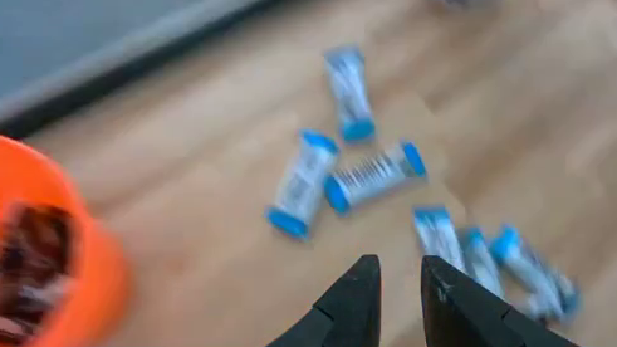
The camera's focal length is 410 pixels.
lens-to-orange cup at (19, 272) distance: 0.277 m
